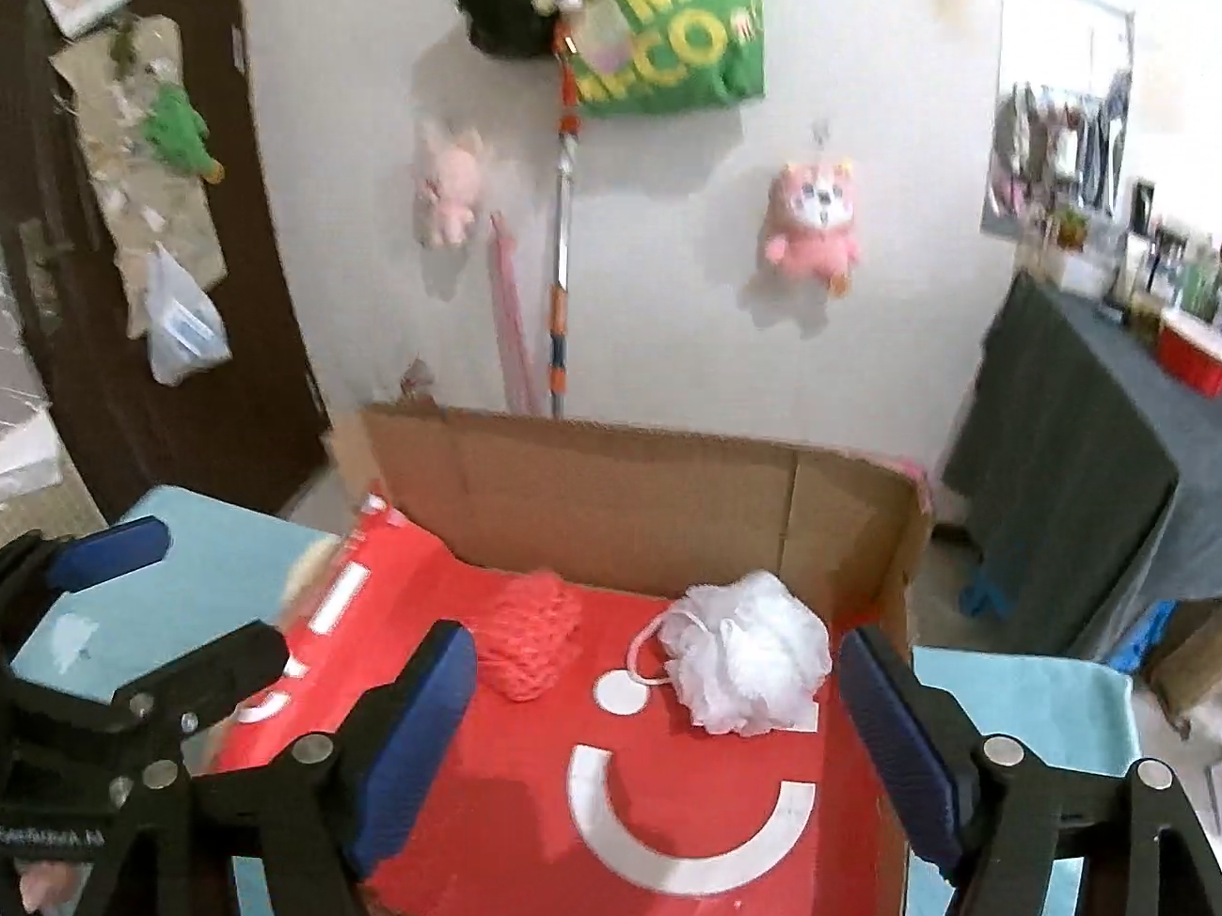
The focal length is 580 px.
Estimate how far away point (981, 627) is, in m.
1.14
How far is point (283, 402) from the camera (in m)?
1.46
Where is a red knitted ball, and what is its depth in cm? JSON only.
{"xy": [525, 635], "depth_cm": 31.6}
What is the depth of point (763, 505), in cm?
32.3
